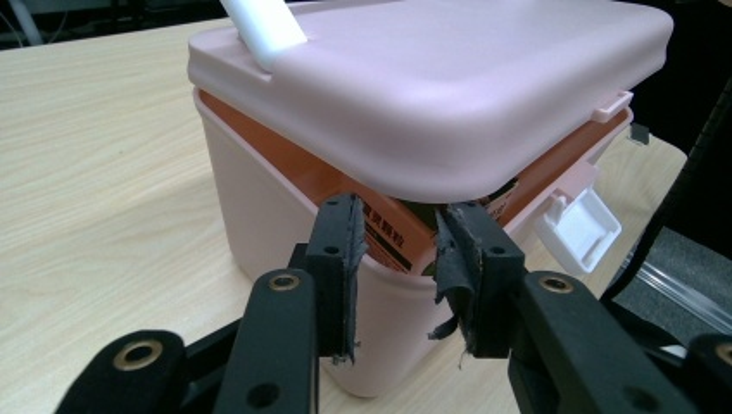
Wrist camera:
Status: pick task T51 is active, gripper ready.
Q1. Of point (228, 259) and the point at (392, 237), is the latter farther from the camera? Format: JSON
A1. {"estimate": false}

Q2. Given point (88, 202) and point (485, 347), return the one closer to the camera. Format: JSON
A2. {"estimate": "point (485, 347)"}

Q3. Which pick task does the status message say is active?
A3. The active pick task is T51.

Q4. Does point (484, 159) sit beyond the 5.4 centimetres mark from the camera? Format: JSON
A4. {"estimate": true}

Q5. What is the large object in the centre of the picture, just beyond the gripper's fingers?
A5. It is a plastic storage box with a lid and a handle.

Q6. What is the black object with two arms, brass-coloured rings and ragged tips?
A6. It is a robotic gripper with two jaws.

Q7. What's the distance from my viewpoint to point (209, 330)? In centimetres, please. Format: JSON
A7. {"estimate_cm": 22.6}

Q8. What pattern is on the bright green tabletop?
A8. The tabletop isn't bright green; it is a pale, light-coloured wood with a faint grain.

